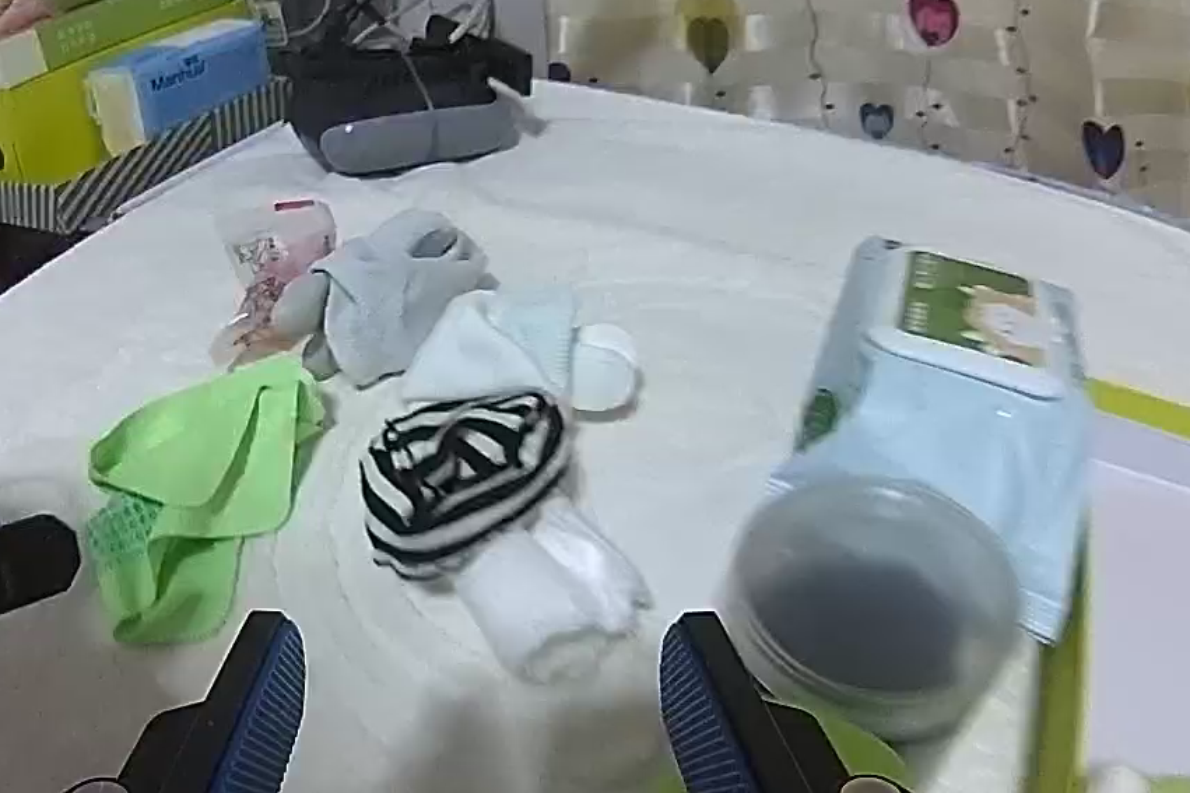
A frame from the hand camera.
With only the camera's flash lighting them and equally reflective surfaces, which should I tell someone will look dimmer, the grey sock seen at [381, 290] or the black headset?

the black headset

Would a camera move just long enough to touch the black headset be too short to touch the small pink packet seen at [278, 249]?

no

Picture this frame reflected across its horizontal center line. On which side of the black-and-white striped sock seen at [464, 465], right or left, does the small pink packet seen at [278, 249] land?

left

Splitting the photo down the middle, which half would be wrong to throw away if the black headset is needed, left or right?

left

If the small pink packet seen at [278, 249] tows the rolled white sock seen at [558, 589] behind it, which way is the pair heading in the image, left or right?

left

